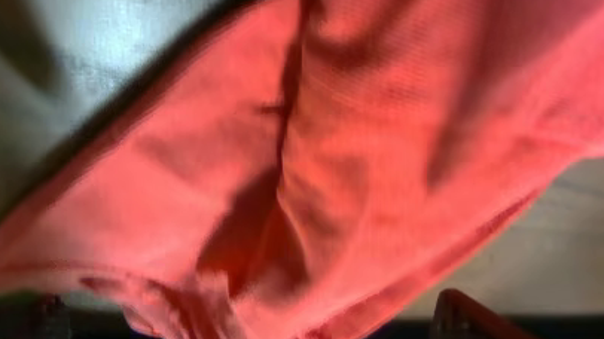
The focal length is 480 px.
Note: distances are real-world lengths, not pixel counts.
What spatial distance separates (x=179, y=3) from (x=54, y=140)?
46mm

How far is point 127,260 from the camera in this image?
0.141m

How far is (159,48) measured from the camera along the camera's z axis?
3.71 inches

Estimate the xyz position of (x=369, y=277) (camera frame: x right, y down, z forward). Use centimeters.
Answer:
(1.6, 2.6, 12.2)

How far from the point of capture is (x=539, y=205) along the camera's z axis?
195 mm

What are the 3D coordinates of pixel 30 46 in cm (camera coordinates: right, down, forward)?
(-5.2, -2.3, 8.6)

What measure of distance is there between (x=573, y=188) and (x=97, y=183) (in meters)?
0.167

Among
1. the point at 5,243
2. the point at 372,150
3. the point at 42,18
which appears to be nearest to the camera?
the point at 42,18

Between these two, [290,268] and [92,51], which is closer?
[92,51]

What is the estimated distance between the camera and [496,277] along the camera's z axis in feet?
0.811

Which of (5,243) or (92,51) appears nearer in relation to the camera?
(92,51)

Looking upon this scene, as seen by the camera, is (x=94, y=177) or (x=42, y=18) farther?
(x=94, y=177)

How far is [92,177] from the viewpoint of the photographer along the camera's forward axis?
11.3 cm

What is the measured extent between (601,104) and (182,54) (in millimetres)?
93

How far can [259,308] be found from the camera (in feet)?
0.440

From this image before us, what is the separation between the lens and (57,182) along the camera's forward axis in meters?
0.115

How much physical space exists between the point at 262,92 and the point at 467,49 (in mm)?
43

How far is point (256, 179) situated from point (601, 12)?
0.081 meters

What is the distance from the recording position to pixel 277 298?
0.130 m

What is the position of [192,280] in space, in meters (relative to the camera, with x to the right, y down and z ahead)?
(-0.035, 0.035, 0.152)

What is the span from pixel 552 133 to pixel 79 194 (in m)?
0.112

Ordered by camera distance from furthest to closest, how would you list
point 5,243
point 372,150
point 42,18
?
1. point 5,243
2. point 372,150
3. point 42,18

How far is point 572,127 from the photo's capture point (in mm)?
116
